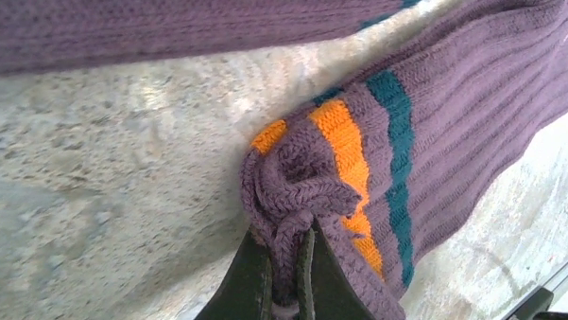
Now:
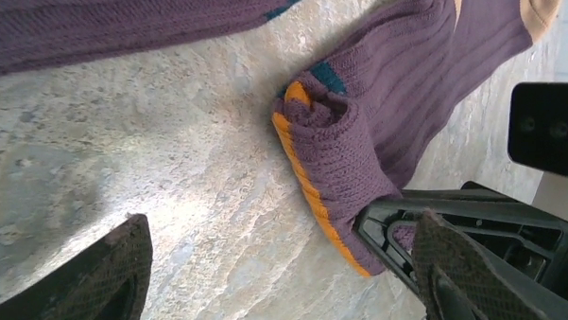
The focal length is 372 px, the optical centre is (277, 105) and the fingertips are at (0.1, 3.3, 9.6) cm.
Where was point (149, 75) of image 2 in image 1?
[181, 87]
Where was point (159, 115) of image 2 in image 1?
[186, 144]
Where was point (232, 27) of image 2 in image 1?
[309, 35]
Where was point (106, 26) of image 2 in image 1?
[121, 22]
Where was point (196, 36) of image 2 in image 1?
[257, 43]
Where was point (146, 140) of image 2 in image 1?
[165, 176]
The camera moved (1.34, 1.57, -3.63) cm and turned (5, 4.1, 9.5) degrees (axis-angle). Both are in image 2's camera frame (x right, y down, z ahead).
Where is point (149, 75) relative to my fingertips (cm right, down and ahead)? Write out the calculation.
In image 1: (181, 87)
Lens distortion: small
Without the rotation = (181, 87) rotated by (-5, -4.1, -9.5) degrees = (153, 138)
Parallax in y = 138 - 75 = 63 px
Pixels from centre = 138 - 105 = 33 px
Depth = (focal length * move down - pixels from centre * move ahead) / parallax = (372 * 1.57 - 33 * (-3.63)) / 63 = (584.04 - (-119.79)) / 63 = 703.83 / 63 = 11.2 cm
Right of the camera = (x - centre x) * depth / focal length = (149 - 277) * 11.2 / 372 = -3.9 cm
Down from the camera = (y - centre y) * depth / focal length = (75 - 105) * 11.2 / 372 = -0.9 cm
From the fingertips = (right, down, depth) - fingertips = (-3.9, -0.9, 11.2) - (0.1, 3.3, 9.6) = (-4.0, -4.2, 1.6) cm
Would the fingertips close on that exact spot? no
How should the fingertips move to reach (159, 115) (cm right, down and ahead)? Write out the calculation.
In image 1: (186, 144)
Lens distortion: small
Without the rotation = (186, 144) rotated by (-5, -4.1, -9.5) degrees = (167, 196)
Parallax in y = 196 - 115 = 81 px
Pixels from centre = 196 - 105 = 91 px
Depth = (focal length * move down - pixels from centre * move ahead) / parallax = (372 * 1.57 - 91 * (-3.63)) / 81 = (584.04 - (-330.33)) / 81 = 914.37 / 81 = 11.3 cm
Right of the camera = (x - centre x) * depth / focal length = (159 - 277) * 11.3 / 372 = -3.6 cm
Down from the camera = (y - centre y) * depth / focal length = (115 - 105) * 11.3 / 372 = 0.3 cm
From the fingertips = (right, down, depth) - fingertips = (-3.6, 0.3, 11.3) - (0.1, 3.3, 9.6) = (-3.7, -3.0, 1.7) cm
Would the fingertips close on that exact spot? no
